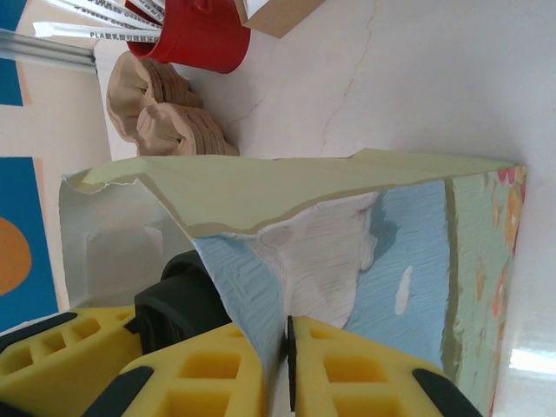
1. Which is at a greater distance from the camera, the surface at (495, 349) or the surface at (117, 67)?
The surface at (117, 67).
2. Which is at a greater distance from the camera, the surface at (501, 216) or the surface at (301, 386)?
The surface at (501, 216).
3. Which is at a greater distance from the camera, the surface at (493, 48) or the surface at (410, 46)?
The surface at (410, 46).
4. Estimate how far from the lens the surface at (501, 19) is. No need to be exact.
24 centimeters.
